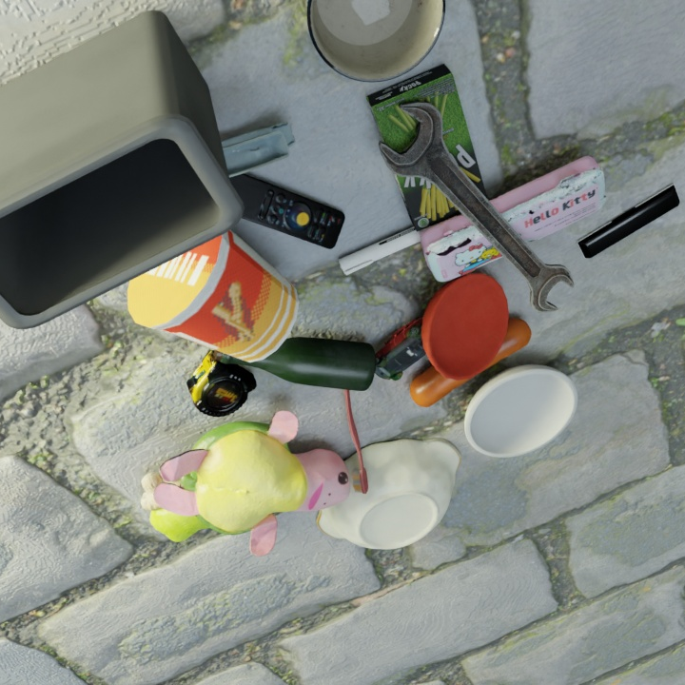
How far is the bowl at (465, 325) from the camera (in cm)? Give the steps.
Endpoints: (469, 274), (469, 379)
Real span ≈ 11.7 cm
Apparent span = 379 - 274 = 105 px
Focal length ≈ 870 px
Depth = focal length × real span / apparent span = 870 × 11.7 / 105 = 96.9 cm
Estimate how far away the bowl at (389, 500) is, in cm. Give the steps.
Endpoints: (319, 511), (446, 511)
Real span ≈ 16.8 cm
Apparent span = 446 - 319 = 127 px
Depth = focal length × real span / apparent span = 870 × 16.8 / 127 = 115.1 cm
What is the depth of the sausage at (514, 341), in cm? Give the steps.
Endpoints: (411, 398), (528, 324)
Real span ≈ 16.4 cm
Apparent span = √((528 - 411)² + (398 - 324)²) = 138 px
Depth = focal length × real span / apparent span = 870 × 16.4 / 138 = 103.4 cm
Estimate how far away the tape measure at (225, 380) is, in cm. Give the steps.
Endpoints: (237, 363), (202, 413)
Real span ≈ 6.7 cm
Apparent span = √((237 - 202)² + (413 - 363)²) = 61 px
Depth = focal length × real span / apparent span = 870 × 6.7 / 61 = 95.6 cm
